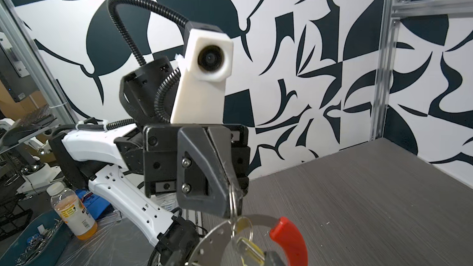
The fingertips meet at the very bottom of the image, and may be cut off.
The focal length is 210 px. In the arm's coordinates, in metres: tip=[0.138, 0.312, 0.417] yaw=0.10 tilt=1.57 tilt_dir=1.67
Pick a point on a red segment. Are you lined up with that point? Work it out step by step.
Red segment: at (291, 248)
Where the gripper would land if it went straight down: below the picture
Gap right in the picture: about 0.035 m
Gap up in the picture: about 0.024 m
Picture right, in the arm's axes = (cos(yaw), sin(yaw)) = (cos(0.10), sin(0.10)) = (0.995, 0.100)
Picture up, in the arm's axes = (-sin(yaw), cos(yaw)) = (-0.100, 0.995)
Move = gap right * picture right + gap up * picture up = 0.035 * (0.995, 0.100) + 0.024 * (-0.100, 0.995) = (0.032, 0.027) m
New position = tip + move = (0.138, 0.312) + (0.032, 0.027) = (0.170, 0.339) m
Length of the move = sqrt(0.032^2 + 0.027^2) = 0.042 m
Lined up (within 0.02 m)? 0.042 >= 0.02, so no
